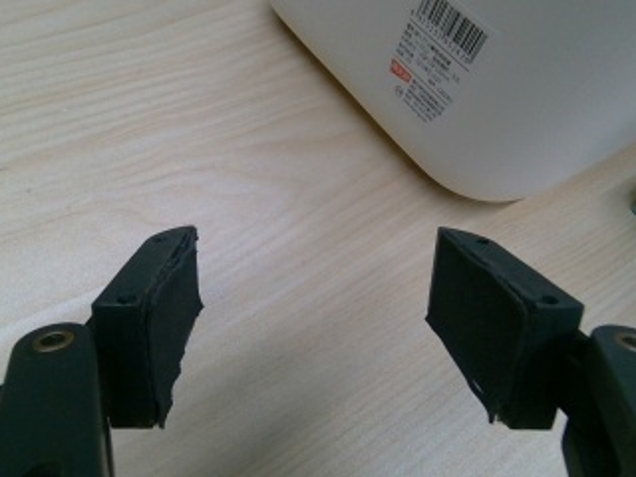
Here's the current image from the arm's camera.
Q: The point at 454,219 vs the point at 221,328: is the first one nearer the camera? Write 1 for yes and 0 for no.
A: 0
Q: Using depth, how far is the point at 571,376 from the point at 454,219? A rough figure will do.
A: approximately 10 centimetres
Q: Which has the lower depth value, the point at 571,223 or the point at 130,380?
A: the point at 130,380
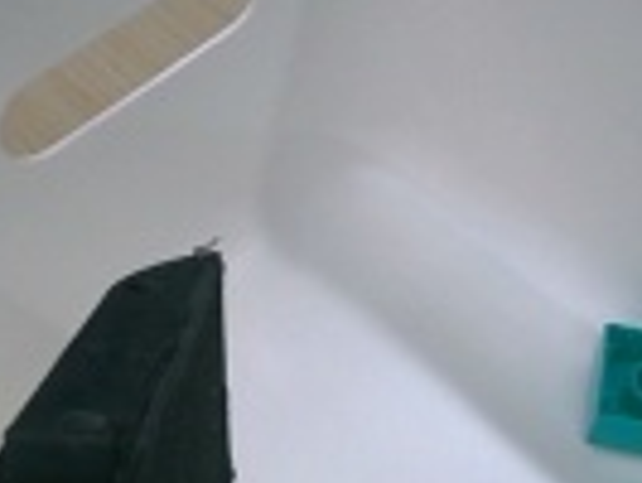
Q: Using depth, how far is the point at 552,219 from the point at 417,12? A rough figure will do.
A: approximately 8 centimetres
